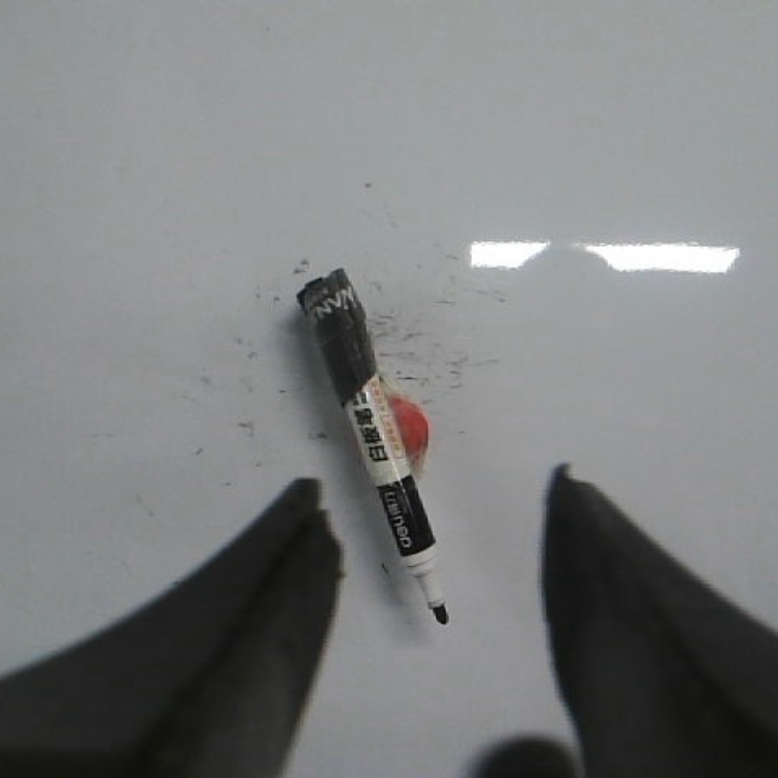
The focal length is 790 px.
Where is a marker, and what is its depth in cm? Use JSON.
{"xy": [328, 300], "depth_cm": 28.7}
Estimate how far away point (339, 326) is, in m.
0.29
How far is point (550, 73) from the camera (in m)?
0.31
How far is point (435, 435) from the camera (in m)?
0.32
